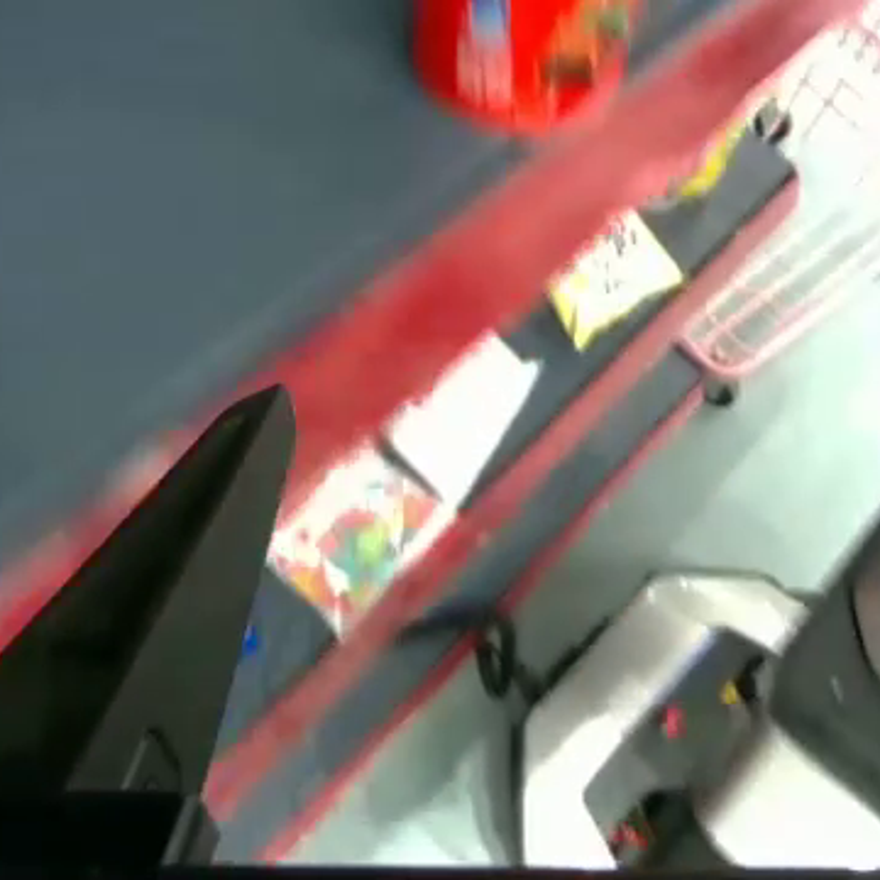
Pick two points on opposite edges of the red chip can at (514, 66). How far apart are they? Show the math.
True span ~ 6.0 cm
Edges: (416, 66), (624, 66)
Apparent span = 624 - 416 = 208 px
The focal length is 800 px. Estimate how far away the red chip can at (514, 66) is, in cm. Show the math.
Distance = focal length * true span / apparent span = 800 * 6.0 / 208 = 23.1 cm
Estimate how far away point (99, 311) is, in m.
0.197
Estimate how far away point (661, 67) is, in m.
0.257
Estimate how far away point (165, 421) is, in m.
0.189
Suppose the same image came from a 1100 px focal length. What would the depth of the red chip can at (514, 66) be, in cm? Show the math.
Distance = focal length * true span / apparent span = 1100 * 6.0 / 208 = 31.7 cm
